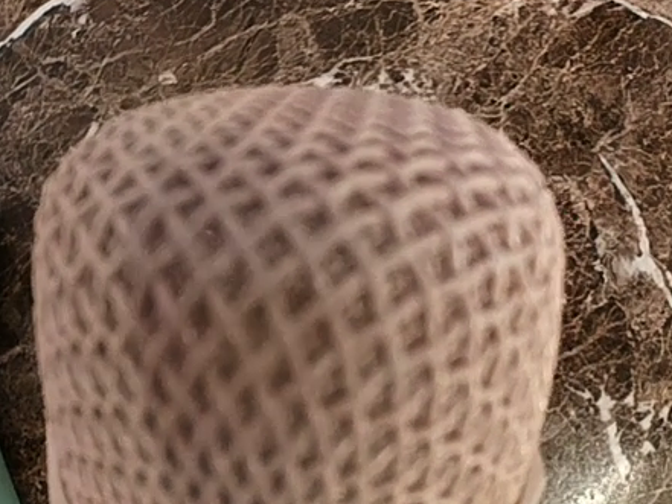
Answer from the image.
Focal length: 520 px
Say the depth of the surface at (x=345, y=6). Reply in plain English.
The camera is 196 mm from the surface at (x=345, y=6).
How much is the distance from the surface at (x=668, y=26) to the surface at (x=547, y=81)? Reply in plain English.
86 mm or so.
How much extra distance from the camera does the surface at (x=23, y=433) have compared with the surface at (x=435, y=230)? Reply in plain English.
Close to 123 mm.
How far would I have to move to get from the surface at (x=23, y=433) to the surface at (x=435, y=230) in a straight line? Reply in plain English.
Straight line: 192 mm.
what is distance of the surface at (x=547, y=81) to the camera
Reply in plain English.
It's 195 mm away.
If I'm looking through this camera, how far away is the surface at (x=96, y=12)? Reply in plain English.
Close to 193 mm.
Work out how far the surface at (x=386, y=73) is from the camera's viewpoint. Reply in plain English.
Looks like 193 mm.
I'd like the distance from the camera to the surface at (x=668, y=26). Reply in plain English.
It's about 204 mm away.
